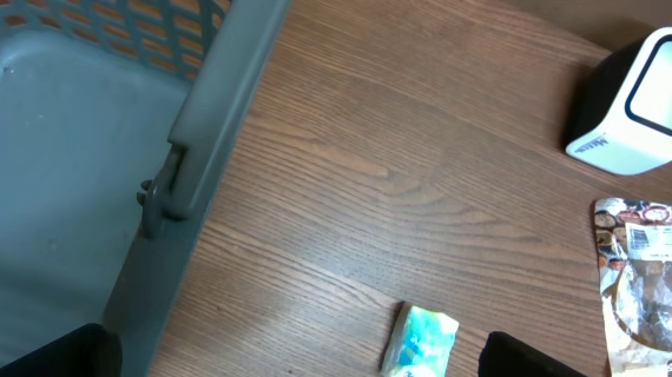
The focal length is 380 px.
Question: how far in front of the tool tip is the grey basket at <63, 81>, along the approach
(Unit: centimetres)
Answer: 32.6 centimetres in the pointing direction.

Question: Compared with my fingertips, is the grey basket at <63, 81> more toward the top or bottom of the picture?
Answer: The grey basket at <63, 81> is closer to the top edge than the fingertips.

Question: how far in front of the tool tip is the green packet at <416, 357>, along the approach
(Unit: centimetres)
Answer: 18.5 centimetres in the pointing direction.

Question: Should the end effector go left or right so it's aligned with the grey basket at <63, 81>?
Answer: Confirmed: left.

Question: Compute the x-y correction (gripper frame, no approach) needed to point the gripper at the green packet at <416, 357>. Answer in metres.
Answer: Go 0.111 metres to the right and 0.200 metres down.

